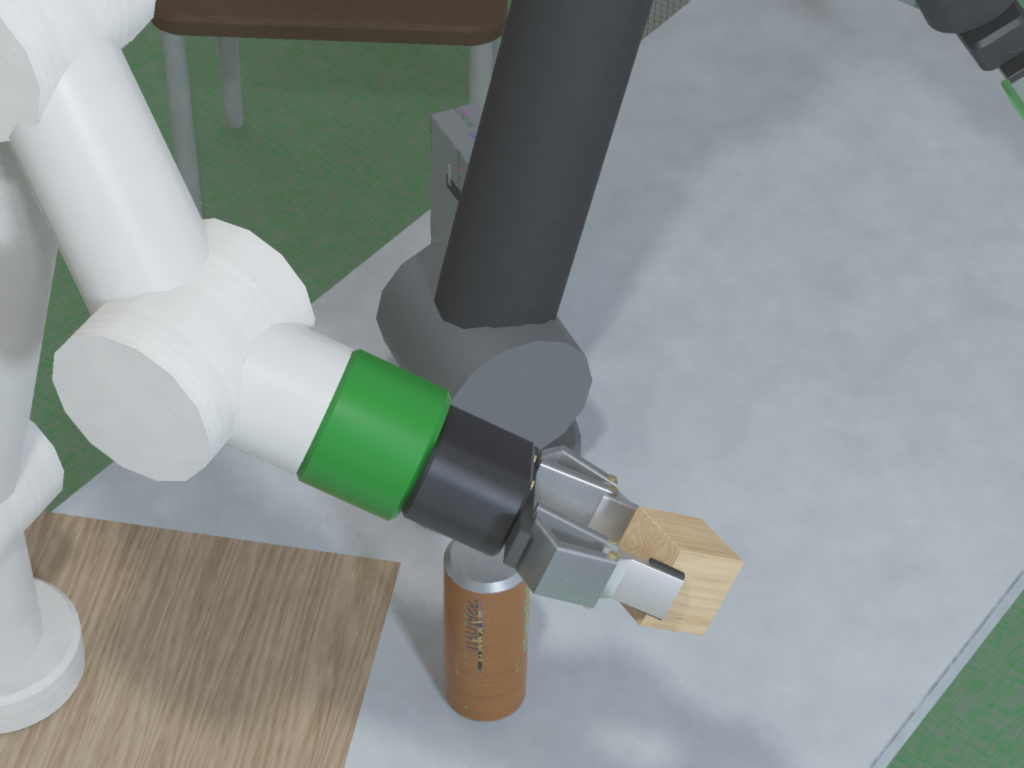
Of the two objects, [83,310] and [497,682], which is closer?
[497,682]

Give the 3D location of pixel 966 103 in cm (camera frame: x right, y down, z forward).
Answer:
(39.2, -24.2, 186.7)

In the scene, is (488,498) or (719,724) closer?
(488,498)

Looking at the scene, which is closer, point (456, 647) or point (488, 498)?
point (488, 498)

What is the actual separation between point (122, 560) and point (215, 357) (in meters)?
0.544

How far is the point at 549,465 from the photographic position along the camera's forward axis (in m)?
1.041

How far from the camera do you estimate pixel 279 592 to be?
4.772 ft

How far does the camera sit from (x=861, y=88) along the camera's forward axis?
1.880 m

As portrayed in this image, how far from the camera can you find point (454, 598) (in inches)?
51.36

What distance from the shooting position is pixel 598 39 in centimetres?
126.9

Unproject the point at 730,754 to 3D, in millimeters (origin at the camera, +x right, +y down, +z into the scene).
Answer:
(138, 234, 1366)

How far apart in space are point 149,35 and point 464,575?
7.426 feet

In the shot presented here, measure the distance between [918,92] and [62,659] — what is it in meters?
0.921

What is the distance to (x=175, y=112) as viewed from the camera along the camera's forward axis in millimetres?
2733

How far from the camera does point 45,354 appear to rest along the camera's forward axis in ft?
9.391

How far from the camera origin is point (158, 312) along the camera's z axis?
0.959 m

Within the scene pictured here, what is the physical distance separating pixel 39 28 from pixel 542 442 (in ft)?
1.945
